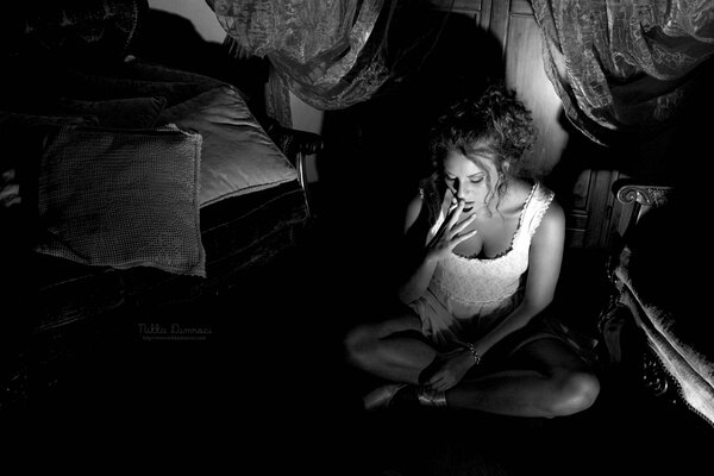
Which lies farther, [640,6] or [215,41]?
[215,41]

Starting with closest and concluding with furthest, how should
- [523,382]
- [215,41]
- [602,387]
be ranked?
[523,382], [602,387], [215,41]

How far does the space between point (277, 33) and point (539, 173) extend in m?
1.16

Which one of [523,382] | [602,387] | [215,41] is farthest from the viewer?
[215,41]

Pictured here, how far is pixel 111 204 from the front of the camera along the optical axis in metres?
1.68

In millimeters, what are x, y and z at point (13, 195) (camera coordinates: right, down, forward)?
(-995, -122, 1720)

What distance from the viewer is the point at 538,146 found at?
2.35 m

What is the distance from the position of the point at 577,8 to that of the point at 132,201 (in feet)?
4.54

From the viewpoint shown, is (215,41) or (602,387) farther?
(215,41)

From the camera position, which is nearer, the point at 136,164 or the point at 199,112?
the point at 136,164

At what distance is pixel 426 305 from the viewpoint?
1758 millimetres

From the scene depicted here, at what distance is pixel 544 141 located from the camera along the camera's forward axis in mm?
2344

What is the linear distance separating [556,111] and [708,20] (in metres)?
0.69

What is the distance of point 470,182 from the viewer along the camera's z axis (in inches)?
61.1

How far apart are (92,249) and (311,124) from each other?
133 centimetres

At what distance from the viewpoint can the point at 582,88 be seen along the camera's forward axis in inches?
72.0

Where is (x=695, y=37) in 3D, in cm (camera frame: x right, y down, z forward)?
(96, -57, 167)

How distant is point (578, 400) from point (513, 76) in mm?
1266

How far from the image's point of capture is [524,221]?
5.32ft

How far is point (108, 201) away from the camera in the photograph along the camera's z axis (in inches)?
66.1

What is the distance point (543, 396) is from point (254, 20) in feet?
4.71

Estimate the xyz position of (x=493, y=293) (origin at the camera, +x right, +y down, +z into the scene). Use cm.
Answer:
(39, 16, 170)

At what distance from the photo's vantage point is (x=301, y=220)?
2191 millimetres
